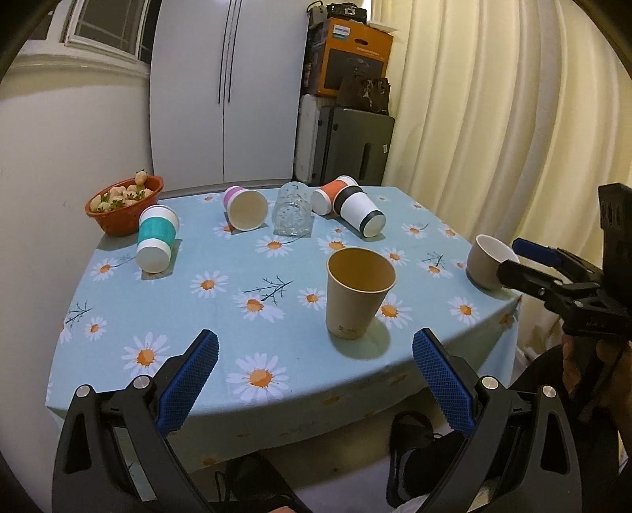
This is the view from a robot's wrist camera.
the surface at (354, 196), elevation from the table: 0.062m
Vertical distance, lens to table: 0.230m
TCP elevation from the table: 0.122m
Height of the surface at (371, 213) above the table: 0.051m
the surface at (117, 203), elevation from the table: 0.083m
